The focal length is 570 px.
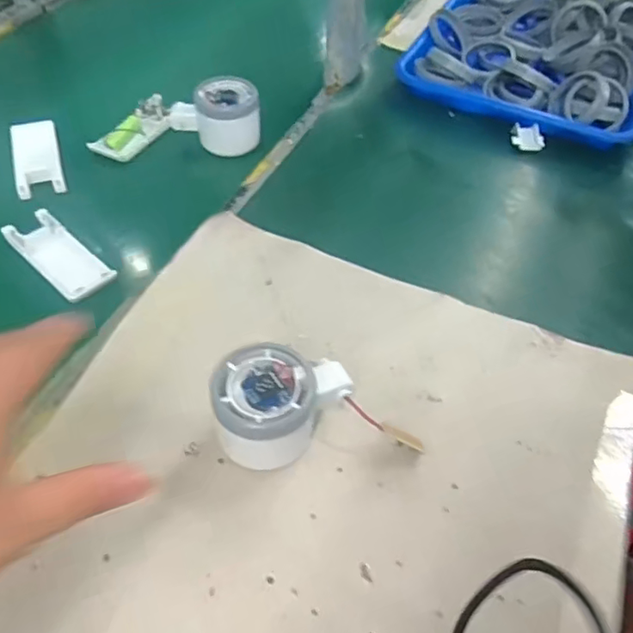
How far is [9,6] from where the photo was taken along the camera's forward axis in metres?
0.73

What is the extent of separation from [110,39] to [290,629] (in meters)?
0.82

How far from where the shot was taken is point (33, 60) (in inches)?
30.23

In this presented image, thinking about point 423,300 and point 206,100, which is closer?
point 423,300

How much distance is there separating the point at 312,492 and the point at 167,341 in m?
0.15

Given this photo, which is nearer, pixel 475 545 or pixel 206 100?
pixel 475 545

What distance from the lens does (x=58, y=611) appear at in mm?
286

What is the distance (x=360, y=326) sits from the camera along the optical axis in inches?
16.21

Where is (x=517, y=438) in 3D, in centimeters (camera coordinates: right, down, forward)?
(12.6, 7.6, 35.7)

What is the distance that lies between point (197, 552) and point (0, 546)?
14.0 cm

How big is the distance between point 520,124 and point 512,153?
0.101 ft

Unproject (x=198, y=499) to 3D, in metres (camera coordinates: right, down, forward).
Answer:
(-0.067, 0.103, 0.323)

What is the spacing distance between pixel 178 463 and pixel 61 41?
69.6cm

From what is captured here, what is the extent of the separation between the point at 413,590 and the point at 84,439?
20.9 centimetres

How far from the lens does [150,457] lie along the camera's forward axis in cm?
34.0

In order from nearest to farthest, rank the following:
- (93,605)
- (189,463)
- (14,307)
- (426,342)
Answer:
(93,605), (189,463), (426,342), (14,307)

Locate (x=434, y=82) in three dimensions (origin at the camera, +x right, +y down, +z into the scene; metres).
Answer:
(0.125, -0.247, 0.602)

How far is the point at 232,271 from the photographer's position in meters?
0.44

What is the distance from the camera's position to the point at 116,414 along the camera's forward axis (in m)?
0.36

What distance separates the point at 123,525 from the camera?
1.021ft

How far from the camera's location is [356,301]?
0.43 metres

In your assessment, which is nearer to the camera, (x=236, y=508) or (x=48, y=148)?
(x=236, y=508)

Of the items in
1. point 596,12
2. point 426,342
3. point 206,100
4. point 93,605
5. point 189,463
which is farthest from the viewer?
point 596,12
